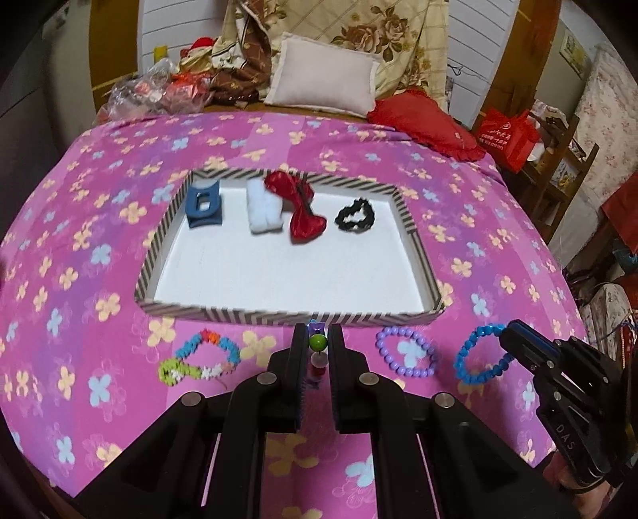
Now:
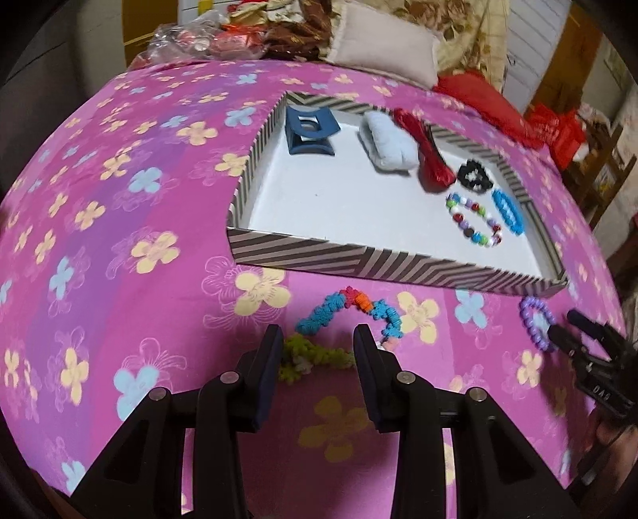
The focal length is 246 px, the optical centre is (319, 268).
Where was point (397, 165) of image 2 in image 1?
[264, 227]
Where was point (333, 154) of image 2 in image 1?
[221, 223]
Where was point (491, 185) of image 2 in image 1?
[373, 221]
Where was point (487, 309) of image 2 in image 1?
hidden
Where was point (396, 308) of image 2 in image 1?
[238, 342]
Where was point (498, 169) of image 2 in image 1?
[393, 199]
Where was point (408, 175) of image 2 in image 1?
[280, 230]
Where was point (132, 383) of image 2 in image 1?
[97, 384]
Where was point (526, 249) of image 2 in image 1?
[407, 280]
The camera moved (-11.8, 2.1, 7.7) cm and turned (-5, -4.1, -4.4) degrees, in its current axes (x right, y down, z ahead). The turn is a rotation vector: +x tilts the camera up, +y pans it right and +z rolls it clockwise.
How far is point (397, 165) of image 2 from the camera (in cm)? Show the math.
Same point in image 1: (264, 227)
Lens distortion: too large to triangulate
Estimated depth ≈ 21.7 cm
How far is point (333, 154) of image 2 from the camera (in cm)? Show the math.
Same point in image 1: (221, 223)
Lens distortion: too large to triangulate
Estimated depth ≈ 23.0 cm
